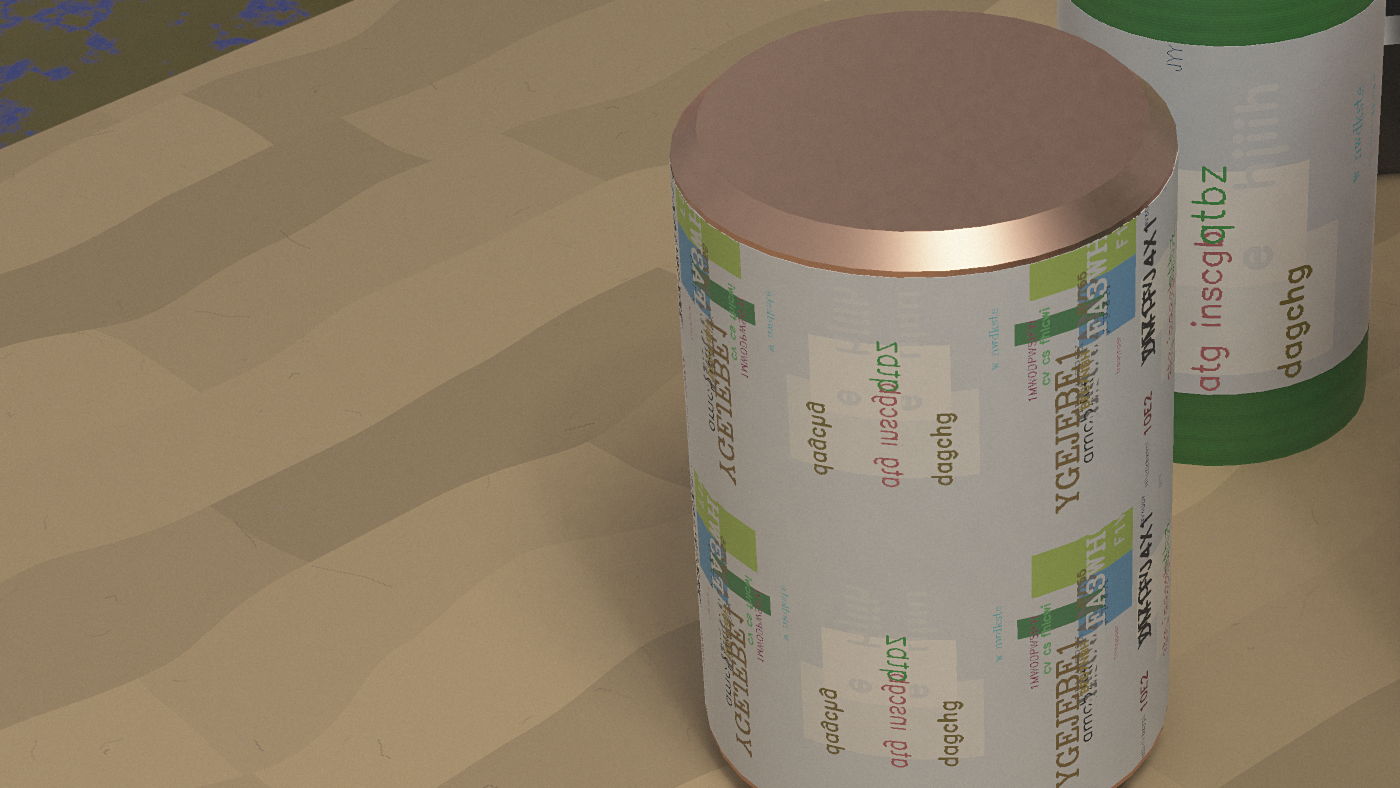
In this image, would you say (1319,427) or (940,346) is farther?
(1319,427)

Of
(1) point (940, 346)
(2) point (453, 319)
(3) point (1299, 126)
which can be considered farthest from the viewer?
(2) point (453, 319)

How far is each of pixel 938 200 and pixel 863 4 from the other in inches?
11.59

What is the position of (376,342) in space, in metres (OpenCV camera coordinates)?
(-0.061, -0.010, 0.715)

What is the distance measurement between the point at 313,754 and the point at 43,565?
0.076 m

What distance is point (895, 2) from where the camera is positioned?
0.820 metres

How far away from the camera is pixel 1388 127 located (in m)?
0.738

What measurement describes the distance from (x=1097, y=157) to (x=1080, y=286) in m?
0.020

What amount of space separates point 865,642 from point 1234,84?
0.126 metres

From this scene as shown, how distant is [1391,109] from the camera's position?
0.735 m

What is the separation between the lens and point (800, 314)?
53.3 cm

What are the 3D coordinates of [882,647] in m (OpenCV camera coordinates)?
(0.027, 0.037, 0.560)

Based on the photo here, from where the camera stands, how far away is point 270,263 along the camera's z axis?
2.434 feet

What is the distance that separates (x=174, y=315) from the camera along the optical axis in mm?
727

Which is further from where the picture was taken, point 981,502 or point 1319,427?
point 1319,427

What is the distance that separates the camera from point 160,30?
2.324 metres

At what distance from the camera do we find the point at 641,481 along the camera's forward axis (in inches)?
26.45

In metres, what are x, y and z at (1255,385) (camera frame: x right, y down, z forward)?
(0.096, -0.001, 0.657)

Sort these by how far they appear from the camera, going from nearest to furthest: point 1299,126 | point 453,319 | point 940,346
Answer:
point 940,346
point 1299,126
point 453,319

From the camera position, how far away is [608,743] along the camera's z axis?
0.610 meters

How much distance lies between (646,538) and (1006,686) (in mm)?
110

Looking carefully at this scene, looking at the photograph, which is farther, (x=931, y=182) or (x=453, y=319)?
(x=453, y=319)

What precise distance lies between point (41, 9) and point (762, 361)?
1876mm
